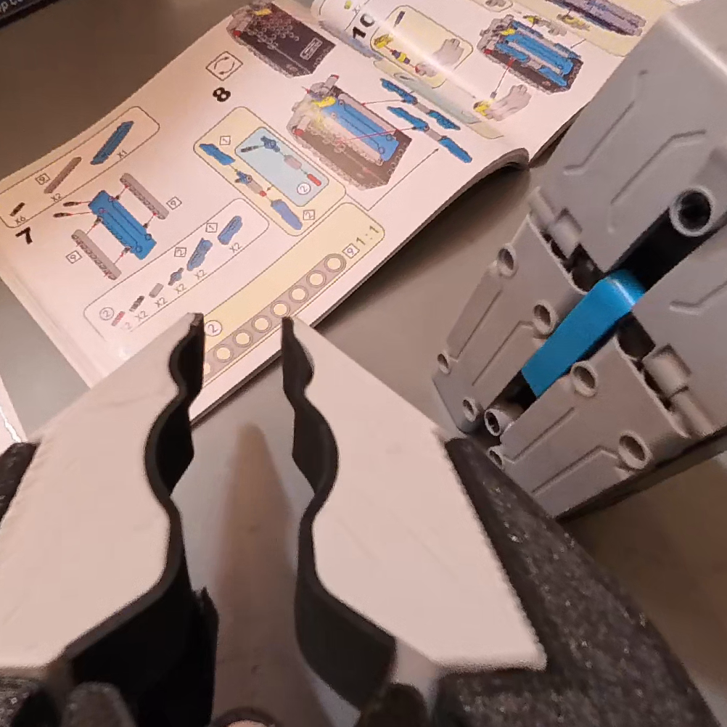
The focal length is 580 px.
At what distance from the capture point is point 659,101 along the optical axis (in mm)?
103

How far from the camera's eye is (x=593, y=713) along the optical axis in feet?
0.21

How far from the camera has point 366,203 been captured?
0.678 feet

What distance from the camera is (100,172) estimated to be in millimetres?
210

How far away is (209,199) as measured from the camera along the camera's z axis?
0.682ft

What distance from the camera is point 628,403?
121 mm

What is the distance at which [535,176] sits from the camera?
9.62 inches

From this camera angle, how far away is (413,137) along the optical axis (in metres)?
0.22
